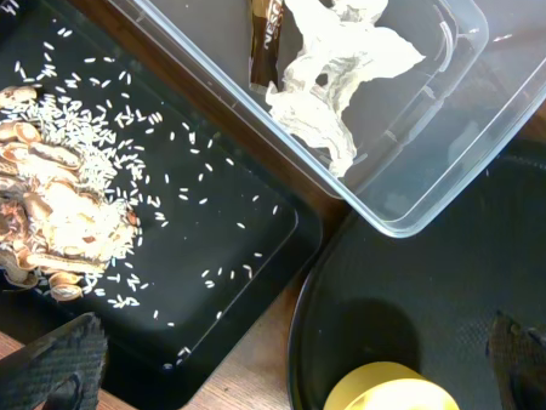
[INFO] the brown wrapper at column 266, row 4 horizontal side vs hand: Left.
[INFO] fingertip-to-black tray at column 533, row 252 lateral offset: Right by 21.8 cm.
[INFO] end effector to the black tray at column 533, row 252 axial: 23.7 cm.
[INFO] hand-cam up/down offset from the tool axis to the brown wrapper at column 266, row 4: Up by 7.1 cm.
